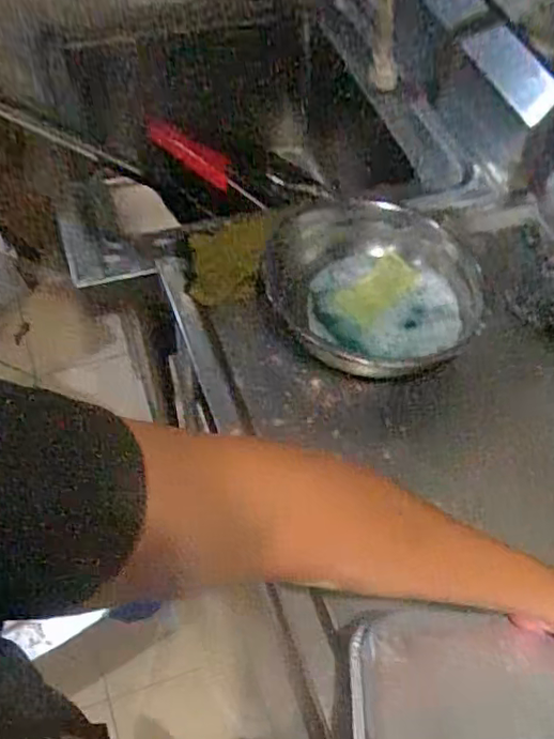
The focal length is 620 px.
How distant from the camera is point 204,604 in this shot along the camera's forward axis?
1223 millimetres

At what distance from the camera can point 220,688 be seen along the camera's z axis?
46.02 inches

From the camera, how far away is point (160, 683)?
3.861 feet

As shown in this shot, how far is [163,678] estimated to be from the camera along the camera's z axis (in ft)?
3.880

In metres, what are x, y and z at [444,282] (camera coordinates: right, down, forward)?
(0.194, -0.088, 0.770)

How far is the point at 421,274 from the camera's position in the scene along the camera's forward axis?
2.545ft

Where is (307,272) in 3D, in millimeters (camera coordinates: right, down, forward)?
(38, -103, 805)

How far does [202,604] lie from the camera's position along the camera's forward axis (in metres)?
1.223

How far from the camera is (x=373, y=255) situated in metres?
0.817

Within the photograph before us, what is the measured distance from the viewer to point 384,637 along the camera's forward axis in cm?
40.9

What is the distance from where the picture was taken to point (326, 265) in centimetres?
80.2
